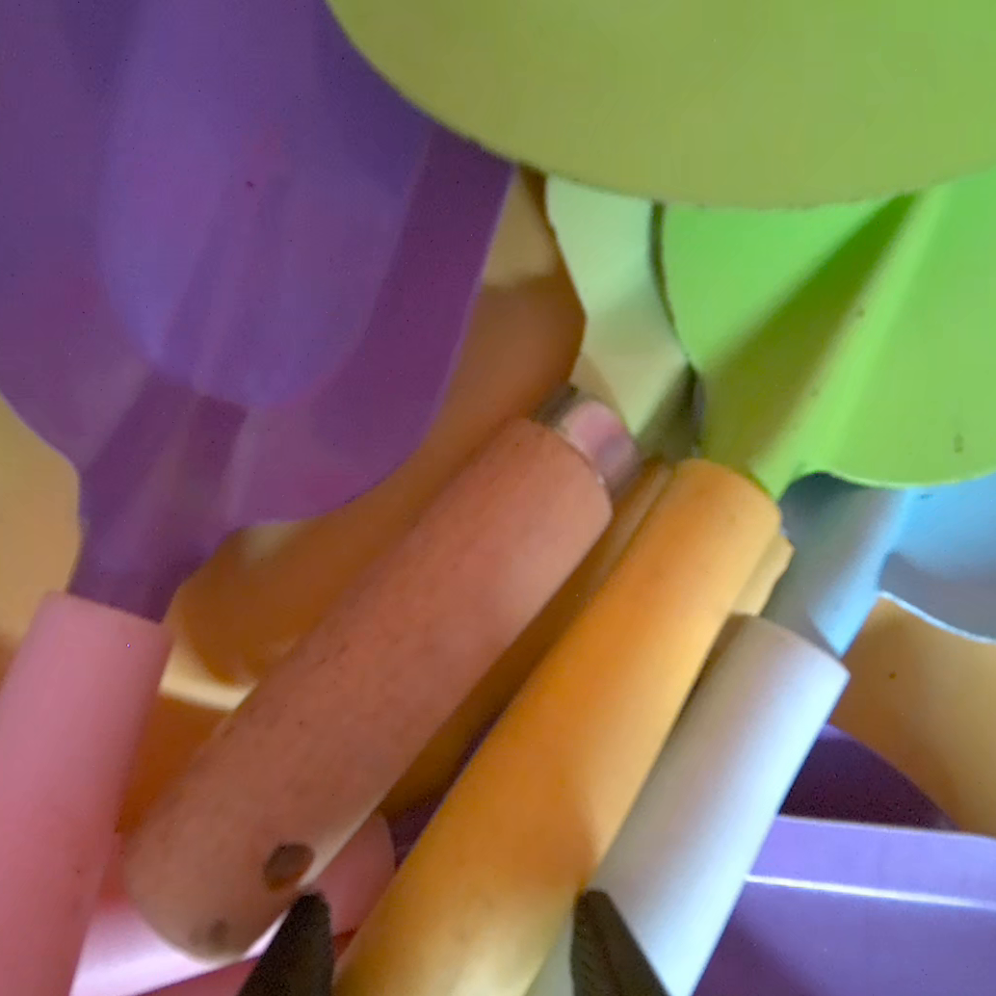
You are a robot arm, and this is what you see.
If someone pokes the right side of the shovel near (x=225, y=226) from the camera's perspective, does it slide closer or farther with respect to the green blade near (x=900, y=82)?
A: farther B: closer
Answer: A
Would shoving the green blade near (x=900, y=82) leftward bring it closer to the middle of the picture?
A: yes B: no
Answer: A
